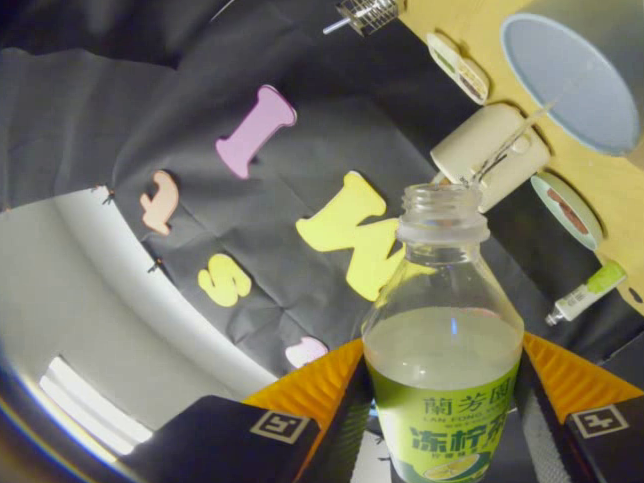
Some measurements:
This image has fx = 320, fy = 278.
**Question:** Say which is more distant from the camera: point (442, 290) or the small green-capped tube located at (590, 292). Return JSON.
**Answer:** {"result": "small green-capped tube located at (590, 292)"}

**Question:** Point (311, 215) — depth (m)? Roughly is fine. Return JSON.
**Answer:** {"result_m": 0.91}

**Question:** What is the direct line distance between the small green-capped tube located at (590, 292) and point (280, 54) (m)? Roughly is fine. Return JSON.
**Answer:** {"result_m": 1.02}

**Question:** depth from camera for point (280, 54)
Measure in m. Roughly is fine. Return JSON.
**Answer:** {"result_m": 0.75}

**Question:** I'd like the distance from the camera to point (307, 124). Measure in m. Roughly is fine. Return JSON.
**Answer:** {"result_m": 0.80}

